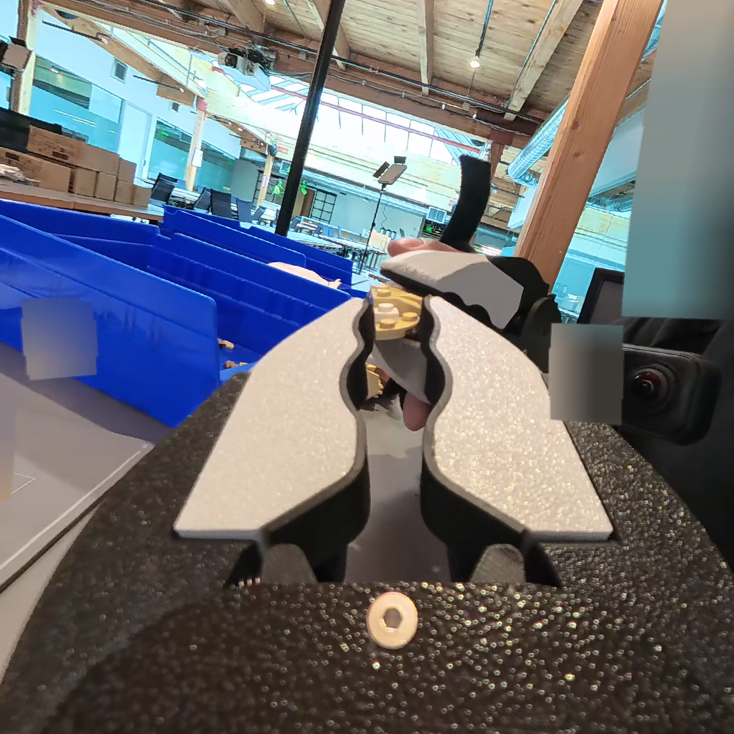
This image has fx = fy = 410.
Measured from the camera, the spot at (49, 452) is 0.249 metres away.
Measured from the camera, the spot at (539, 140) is 4.372 metres away.
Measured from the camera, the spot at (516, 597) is 0.052 metres away.
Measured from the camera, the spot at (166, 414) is 0.305 metres away.
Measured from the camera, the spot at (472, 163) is 0.234 metres away.
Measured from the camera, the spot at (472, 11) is 3.798 metres away.
